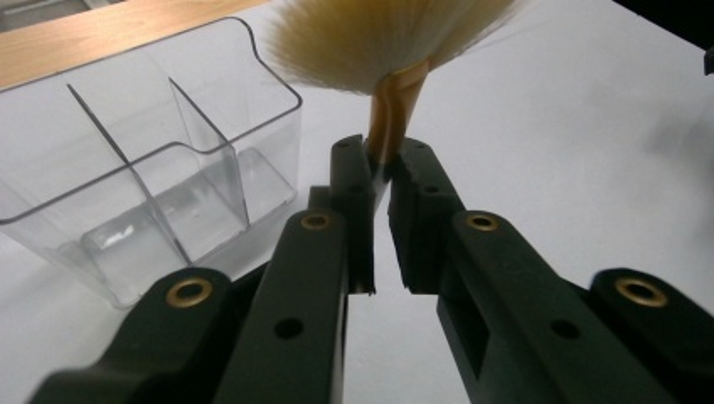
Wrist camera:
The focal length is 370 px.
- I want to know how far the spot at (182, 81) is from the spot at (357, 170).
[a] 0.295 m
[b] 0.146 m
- [b] 0.146 m
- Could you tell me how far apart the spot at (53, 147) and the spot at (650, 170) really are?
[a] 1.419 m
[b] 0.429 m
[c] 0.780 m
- [b] 0.429 m
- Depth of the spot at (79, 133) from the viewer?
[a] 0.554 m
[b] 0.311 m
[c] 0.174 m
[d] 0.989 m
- [c] 0.174 m
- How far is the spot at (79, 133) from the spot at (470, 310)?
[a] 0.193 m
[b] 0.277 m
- [a] 0.193 m
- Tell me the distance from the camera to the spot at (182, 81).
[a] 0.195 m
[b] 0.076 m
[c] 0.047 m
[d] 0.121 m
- [a] 0.195 m
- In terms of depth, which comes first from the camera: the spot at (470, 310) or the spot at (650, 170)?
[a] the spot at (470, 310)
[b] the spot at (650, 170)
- [a] the spot at (470, 310)
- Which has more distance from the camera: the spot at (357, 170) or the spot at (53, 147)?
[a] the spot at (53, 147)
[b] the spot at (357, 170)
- [a] the spot at (53, 147)
